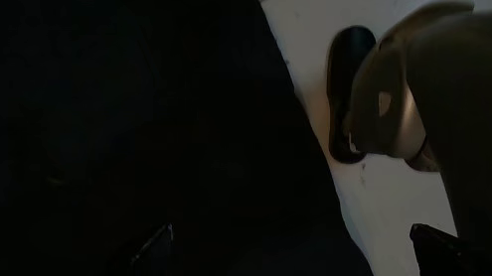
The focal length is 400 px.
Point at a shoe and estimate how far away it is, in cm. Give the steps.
Position in the image: (352, 46)
Opposite edges: (342, 162), (353, 27)
Span in the image = sqrt((353 - 342)^2 + (162 - 27)^2) = 135 px
Real span: about 18.2 cm
Depth = focal length * real span / span in the image = 400 * 18.2 / 135 = 53.9 cm
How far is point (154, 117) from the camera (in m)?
0.54
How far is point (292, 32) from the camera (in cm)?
54.1
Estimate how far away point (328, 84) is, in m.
0.56
